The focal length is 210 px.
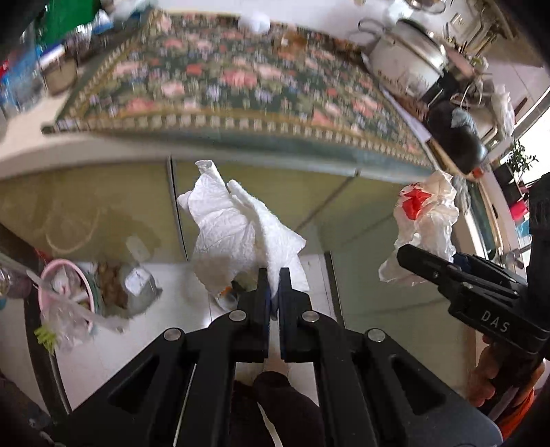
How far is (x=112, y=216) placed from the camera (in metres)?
0.365

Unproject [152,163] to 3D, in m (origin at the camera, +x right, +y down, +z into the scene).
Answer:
(-0.174, -0.084, 0.257)

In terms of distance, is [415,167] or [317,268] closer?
[415,167]

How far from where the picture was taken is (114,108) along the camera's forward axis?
17.8 centimetres

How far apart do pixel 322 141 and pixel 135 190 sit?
0.311 m

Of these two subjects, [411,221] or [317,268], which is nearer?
[411,221]

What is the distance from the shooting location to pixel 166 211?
15.69 inches

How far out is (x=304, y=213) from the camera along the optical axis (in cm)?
52.5

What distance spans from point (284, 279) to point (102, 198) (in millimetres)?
384

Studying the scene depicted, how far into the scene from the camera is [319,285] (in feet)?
3.325

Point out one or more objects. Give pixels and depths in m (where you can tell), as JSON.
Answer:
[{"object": "white pot", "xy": [406, 65], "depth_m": 0.412}, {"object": "floral cloth", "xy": [240, 86], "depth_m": 0.263}, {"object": "crumpled white paper towel", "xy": [233, 224], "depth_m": 0.133}, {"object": "counter", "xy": [86, 151]}, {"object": "pink trash bin", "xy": [69, 292]}, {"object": "small white wad", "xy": [254, 22]}]

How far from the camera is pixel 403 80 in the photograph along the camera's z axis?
1.489ft

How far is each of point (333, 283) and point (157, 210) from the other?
89.2 cm

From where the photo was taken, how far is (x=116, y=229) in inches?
16.50

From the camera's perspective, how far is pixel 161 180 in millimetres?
300

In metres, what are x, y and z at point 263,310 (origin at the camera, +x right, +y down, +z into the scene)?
(-0.005, 0.038, 0.085)

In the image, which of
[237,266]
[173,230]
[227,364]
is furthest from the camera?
[173,230]
